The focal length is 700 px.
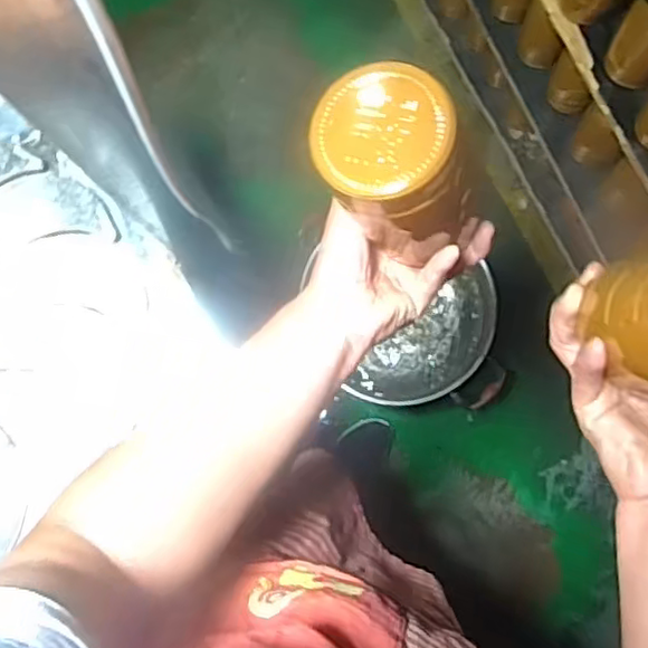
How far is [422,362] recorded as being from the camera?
1268 millimetres

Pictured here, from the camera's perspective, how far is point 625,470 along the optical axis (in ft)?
1.342

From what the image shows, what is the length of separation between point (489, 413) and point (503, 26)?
0.696m

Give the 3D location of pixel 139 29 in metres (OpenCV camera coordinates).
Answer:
(-0.400, -0.644, 1.438)

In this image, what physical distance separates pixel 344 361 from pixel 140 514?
152mm

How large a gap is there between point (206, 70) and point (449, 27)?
0.517 m

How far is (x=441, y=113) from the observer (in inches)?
13.49

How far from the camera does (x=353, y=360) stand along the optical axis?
1.521ft

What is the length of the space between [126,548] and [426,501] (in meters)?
1.031

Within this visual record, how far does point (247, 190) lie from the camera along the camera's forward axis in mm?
1461

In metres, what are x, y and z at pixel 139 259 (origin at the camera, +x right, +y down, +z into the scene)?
(-0.191, -0.072, 0.718)

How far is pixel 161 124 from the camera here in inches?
55.38

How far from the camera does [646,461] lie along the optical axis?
40.3cm

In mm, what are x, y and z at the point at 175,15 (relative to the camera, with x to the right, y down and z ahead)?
(-327, -688, 1464)

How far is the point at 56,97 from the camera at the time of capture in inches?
13.12

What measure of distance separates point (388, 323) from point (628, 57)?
0.625m

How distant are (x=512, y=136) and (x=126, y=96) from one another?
108.2 cm

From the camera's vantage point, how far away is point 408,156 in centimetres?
34.8
